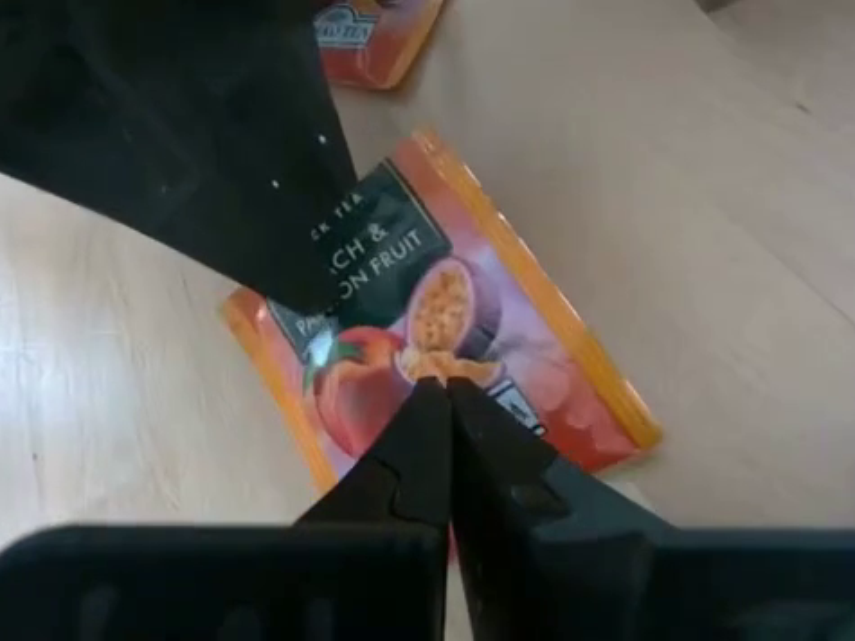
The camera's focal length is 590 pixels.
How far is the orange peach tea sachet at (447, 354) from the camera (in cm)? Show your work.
Physical span ≈ 6.3 cm
Edge pixels: (307, 460), (548, 278)
Apparent span = √((548 − 307)² + (460 − 278)²) = 302 px
Depth = focal length × physical span ÷ apparent span = 590 × 6.3 ÷ 302 = 12.3 cm
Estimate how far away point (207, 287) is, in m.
0.17
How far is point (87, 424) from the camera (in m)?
0.17
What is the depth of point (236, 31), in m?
0.11
